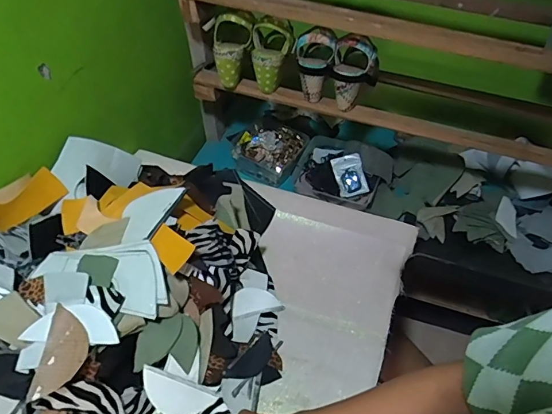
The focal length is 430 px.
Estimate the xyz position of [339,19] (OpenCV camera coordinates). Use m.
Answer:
(0.112, -0.328, 0.748)

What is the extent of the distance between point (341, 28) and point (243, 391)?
618 mm

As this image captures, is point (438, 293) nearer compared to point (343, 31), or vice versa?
point (343, 31)

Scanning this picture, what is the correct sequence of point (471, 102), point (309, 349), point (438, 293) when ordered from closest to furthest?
point (309, 349) → point (471, 102) → point (438, 293)

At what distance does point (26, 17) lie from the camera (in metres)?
0.66

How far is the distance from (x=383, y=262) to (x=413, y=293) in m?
0.54

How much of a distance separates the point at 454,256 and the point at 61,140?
79.7 centimetres

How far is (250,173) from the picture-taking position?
3.567 ft

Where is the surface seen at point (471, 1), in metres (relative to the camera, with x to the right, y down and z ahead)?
(0.360, -0.379, 0.765)

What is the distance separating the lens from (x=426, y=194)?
1.03 m

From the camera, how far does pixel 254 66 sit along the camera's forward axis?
87.3 centimetres

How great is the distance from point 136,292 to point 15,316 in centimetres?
14.2

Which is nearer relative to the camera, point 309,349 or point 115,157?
point 309,349

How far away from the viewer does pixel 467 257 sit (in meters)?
0.92

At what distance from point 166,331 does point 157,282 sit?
7.1 cm

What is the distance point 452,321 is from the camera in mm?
1450

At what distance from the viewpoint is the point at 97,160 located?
776 mm

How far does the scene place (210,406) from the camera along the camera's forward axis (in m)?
0.63

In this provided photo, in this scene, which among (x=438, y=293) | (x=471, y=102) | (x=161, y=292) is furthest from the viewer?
(x=438, y=293)

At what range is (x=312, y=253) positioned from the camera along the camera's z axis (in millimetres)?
814

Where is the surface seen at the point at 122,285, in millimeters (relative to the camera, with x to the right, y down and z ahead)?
(-214, 110, 633)

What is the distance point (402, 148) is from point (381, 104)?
0.430ft
